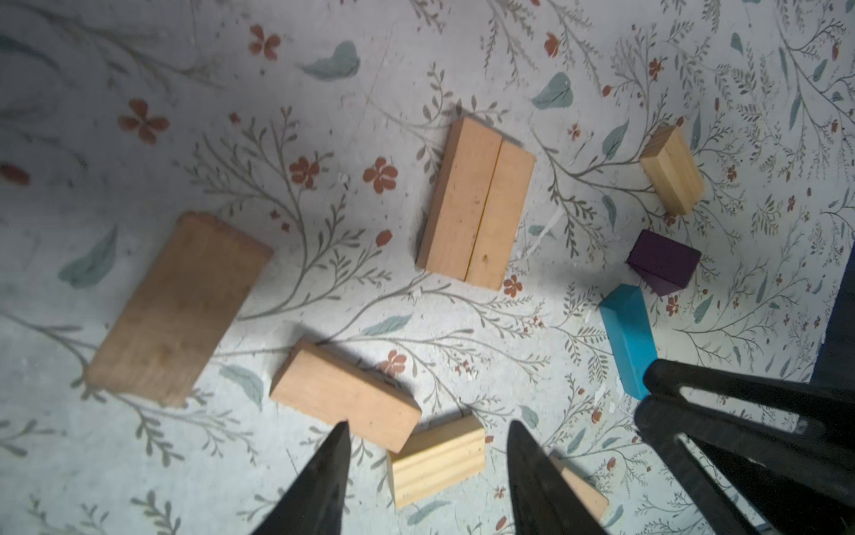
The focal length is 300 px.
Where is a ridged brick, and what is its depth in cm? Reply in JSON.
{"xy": [437, 458], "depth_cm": 17.5}
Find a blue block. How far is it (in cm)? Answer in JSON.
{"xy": [629, 338], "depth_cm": 22.7}
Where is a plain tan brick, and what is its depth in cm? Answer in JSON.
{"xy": [344, 393], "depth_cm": 14.8}
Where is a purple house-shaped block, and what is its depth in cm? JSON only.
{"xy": [664, 264], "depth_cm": 22.7}
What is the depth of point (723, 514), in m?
0.110
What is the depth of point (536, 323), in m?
0.209
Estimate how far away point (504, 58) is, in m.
0.169
